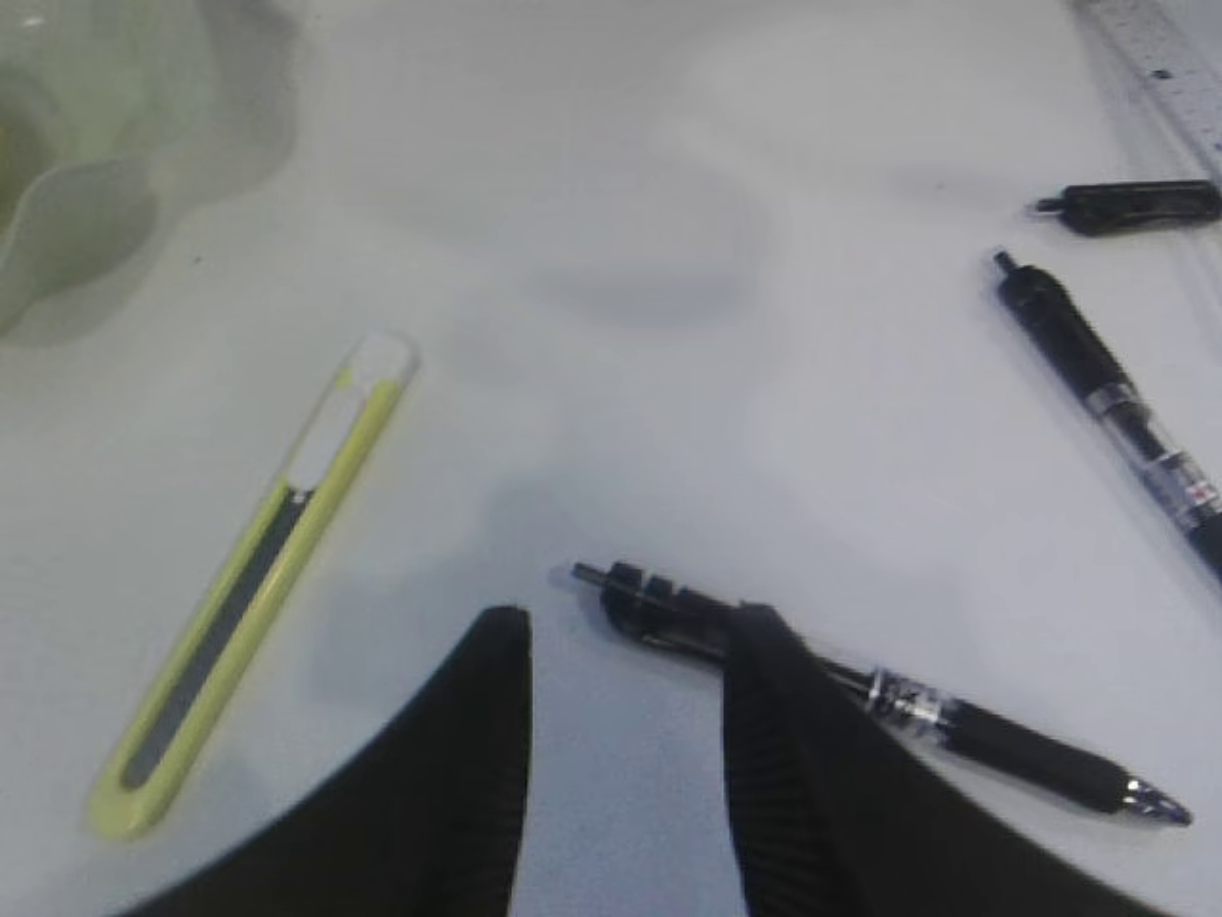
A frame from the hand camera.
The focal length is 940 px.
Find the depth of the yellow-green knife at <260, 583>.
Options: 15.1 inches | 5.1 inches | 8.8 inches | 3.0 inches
8.8 inches
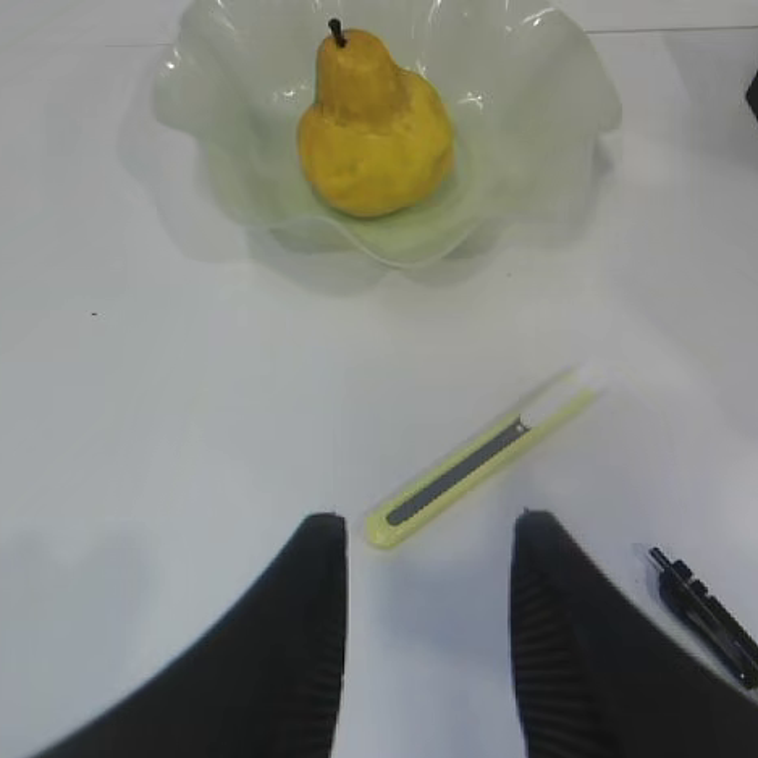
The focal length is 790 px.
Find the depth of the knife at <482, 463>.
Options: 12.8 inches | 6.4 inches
12.8 inches
